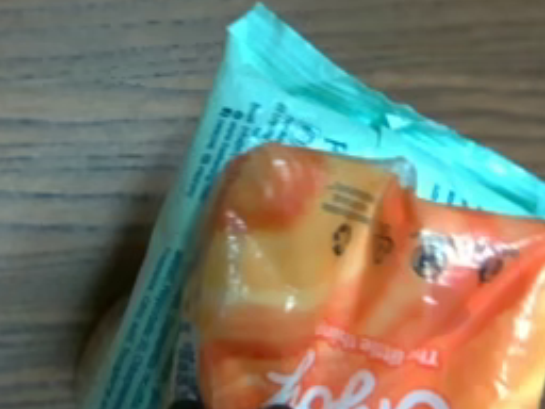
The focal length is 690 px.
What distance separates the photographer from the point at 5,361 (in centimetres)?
19.7

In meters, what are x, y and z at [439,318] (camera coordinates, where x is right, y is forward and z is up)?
(0.022, 0.094, -0.015)

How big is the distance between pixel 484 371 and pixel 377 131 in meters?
0.043

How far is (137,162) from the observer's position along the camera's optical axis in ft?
0.701

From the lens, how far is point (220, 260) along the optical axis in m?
0.089

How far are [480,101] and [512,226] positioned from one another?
16.6cm

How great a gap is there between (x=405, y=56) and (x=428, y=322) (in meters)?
0.168

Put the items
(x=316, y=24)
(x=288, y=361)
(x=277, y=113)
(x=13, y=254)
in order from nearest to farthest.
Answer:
(x=288, y=361) → (x=277, y=113) → (x=13, y=254) → (x=316, y=24)

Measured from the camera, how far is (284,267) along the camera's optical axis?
3.50 inches

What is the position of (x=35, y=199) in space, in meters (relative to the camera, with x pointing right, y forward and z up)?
(-0.071, 0.203, 0.002)

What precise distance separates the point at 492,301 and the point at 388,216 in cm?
1.8

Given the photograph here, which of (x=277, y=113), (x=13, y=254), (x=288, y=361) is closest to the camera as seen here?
(x=288, y=361)

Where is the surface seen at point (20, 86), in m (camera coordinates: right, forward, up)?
(-0.077, 0.205, 0.036)

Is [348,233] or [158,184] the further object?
[158,184]

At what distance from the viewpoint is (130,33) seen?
21.7 centimetres

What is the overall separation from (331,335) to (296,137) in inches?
1.35

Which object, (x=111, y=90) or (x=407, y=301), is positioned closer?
(x=407, y=301)

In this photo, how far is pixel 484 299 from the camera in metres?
0.095

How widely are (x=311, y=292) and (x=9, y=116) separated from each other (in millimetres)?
147

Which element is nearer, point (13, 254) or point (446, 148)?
point (446, 148)

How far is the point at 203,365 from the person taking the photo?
0.088 meters

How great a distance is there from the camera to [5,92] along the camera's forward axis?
0.204 meters

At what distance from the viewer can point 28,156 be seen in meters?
0.204
